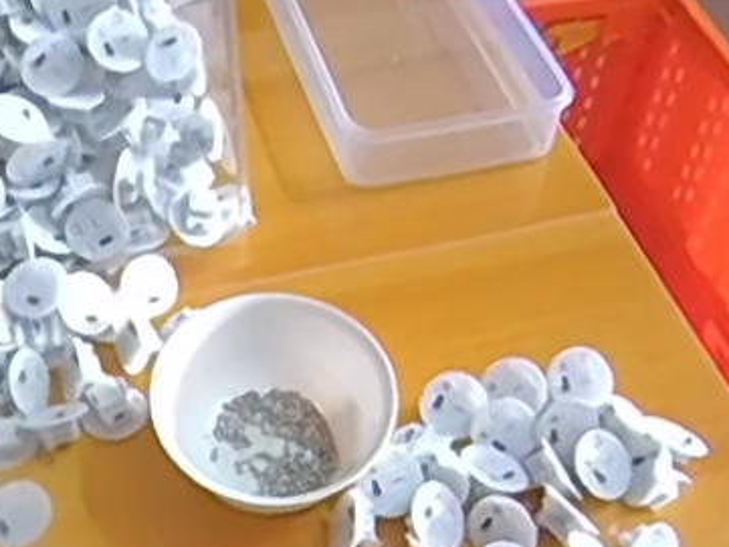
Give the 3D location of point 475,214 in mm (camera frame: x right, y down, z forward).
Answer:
(72, -38, 787)

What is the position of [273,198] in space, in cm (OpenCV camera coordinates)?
(-5.5, -4.5, 71.7)

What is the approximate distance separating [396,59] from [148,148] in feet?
0.679

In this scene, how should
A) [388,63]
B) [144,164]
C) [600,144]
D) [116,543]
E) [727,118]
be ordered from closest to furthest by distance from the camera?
[116,543] < [144,164] < [388,63] < [727,118] < [600,144]

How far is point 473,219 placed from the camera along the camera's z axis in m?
0.787

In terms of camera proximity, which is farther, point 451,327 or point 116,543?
point 451,327

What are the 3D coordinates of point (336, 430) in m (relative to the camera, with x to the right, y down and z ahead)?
(-0.014, 0.078, 0.595)

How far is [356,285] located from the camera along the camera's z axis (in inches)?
27.25

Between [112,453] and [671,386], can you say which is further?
[671,386]

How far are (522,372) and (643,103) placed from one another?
724 mm

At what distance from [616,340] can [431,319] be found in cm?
10.3

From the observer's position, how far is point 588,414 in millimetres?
603

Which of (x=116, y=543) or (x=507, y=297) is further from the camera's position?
(x=507, y=297)

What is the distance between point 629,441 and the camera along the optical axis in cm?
59.9

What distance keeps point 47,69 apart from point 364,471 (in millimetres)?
261

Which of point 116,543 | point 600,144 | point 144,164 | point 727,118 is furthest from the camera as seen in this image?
point 600,144

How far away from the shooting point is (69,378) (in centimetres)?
60.4

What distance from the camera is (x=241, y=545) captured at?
0.566 m

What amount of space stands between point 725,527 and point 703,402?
76 mm

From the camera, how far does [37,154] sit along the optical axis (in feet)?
2.021

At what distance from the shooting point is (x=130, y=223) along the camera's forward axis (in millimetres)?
632

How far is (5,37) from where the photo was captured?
0.624 meters

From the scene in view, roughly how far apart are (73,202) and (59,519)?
0.168m
